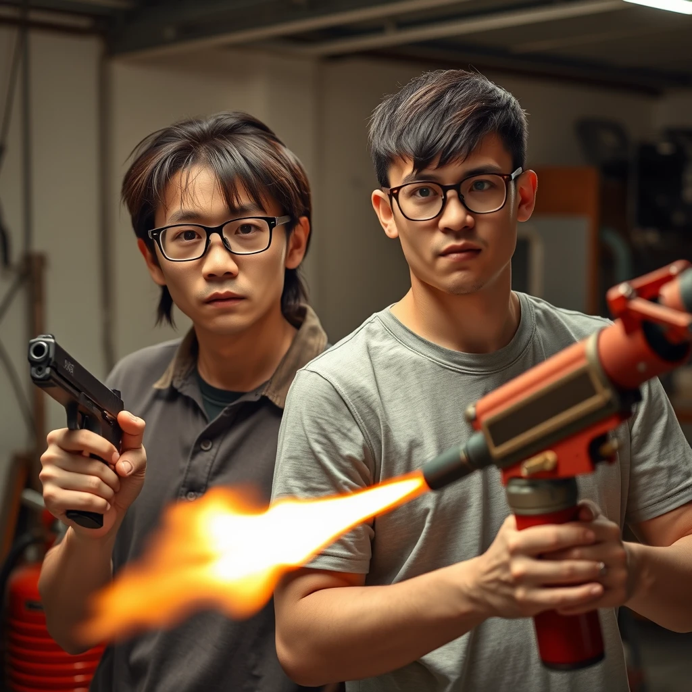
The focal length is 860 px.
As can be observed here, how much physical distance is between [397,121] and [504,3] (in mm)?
2538

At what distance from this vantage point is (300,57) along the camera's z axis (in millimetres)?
4516

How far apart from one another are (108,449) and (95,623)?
417 mm

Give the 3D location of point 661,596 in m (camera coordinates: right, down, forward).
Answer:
(0.40, 0.32, 1.10)

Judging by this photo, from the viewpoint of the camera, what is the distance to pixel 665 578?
107cm

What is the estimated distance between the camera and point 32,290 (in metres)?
3.92

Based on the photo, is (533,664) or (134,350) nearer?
(533,664)

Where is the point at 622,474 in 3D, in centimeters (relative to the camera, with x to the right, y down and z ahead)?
(41, 19, 127)

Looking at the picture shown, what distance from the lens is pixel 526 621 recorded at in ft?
4.00

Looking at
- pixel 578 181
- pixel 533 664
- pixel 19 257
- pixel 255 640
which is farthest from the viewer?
pixel 578 181

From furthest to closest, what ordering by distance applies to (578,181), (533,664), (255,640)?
1. (578,181)
2. (255,640)
3. (533,664)

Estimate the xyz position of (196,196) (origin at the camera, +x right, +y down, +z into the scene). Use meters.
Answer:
(-0.27, -0.26, 1.53)

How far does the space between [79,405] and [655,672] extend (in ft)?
12.4

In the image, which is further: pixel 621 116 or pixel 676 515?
pixel 621 116

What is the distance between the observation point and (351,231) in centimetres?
500

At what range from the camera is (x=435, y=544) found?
1208mm

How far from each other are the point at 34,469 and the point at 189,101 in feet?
6.25

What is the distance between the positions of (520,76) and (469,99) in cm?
451

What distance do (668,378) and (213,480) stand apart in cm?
454

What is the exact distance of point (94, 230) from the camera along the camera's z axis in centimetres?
414

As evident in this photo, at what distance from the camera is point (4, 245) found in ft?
12.5

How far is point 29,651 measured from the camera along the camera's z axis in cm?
297
